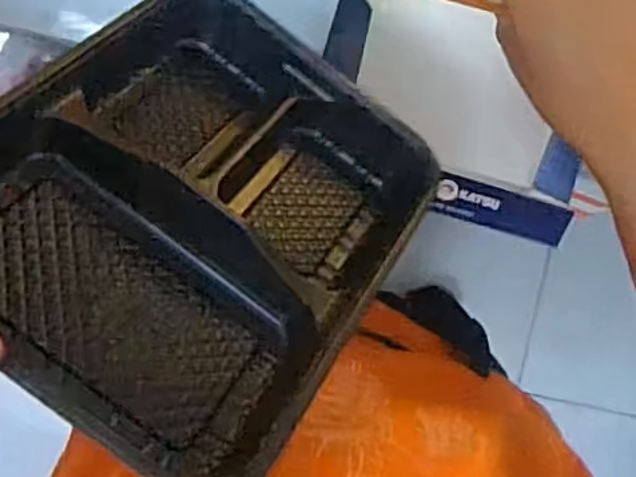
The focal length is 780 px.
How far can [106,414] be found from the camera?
0.29 metres

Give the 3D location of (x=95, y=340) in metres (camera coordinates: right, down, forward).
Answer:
(-0.085, 0.039, 0.307)

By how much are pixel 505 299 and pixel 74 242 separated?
127.2cm

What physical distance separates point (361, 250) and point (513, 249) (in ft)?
3.80

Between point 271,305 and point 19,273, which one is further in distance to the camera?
point 271,305

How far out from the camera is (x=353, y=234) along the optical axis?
15.20 inches

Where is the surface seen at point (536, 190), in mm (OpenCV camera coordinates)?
(166, -36, 582)

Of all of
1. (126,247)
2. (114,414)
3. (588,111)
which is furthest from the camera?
(588,111)

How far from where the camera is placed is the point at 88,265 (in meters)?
0.32

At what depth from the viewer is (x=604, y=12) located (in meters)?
0.37

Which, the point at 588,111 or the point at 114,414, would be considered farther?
the point at 588,111

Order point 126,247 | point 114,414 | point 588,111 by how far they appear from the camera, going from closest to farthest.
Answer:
point 114,414, point 126,247, point 588,111

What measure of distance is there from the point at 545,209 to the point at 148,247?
0.34 metres

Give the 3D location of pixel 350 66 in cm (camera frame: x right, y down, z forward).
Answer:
(2.5, -13.3, 59.7)

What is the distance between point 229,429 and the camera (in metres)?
0.31

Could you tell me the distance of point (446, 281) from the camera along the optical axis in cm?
153.5

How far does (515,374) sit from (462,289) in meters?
0.19

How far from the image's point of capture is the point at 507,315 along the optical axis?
149.9 centimetres

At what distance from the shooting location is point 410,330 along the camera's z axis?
0.59m

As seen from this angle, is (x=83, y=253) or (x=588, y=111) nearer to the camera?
(x=83, y=253)

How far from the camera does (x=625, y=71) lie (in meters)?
0.37

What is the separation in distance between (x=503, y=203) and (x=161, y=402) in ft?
1.16

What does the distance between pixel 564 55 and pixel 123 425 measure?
0.881 feet
